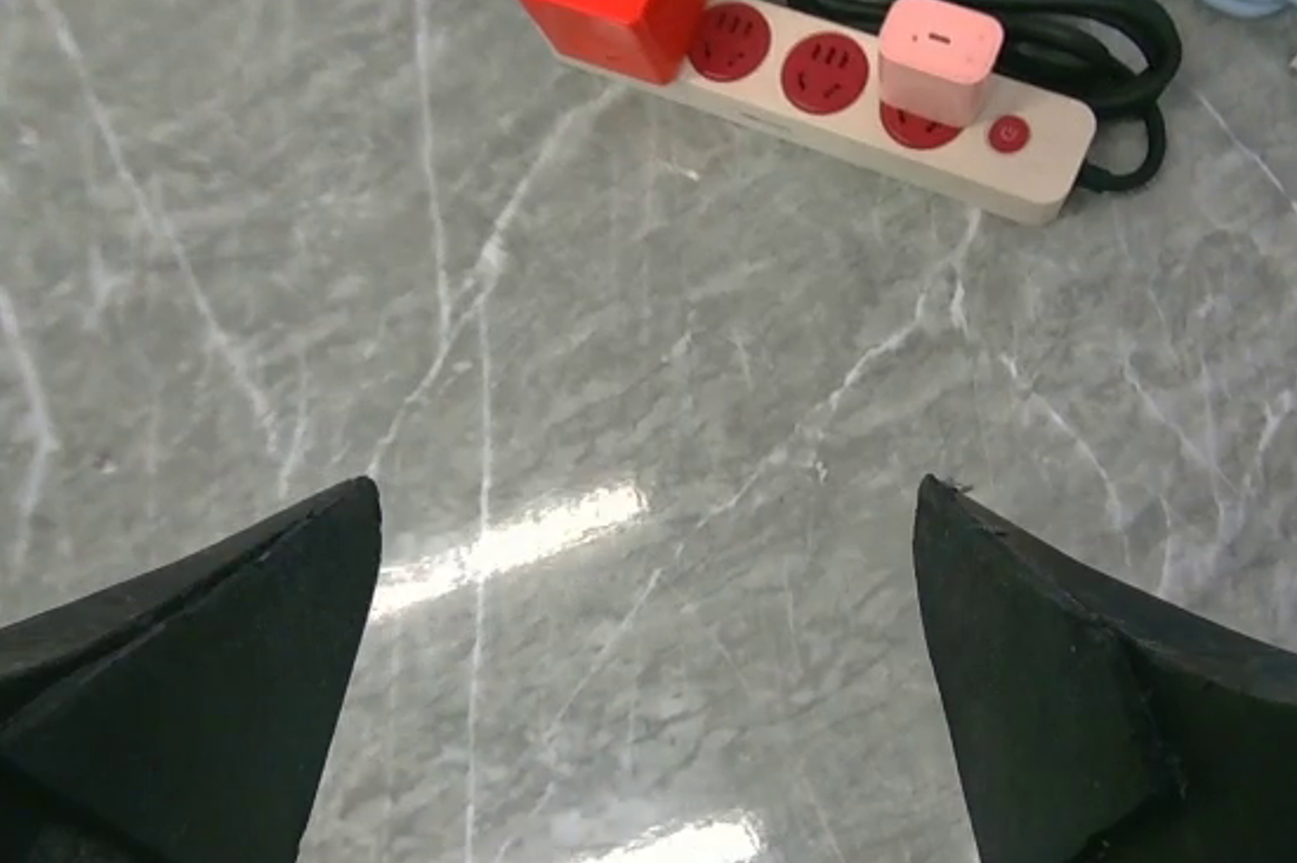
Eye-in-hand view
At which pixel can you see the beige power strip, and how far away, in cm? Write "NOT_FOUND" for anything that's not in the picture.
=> column 845, row 83, 39.1 cm
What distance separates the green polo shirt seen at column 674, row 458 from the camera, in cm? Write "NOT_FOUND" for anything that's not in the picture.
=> NOT_FOUND
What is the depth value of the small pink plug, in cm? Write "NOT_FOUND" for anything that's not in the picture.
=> About 34.0 cm.
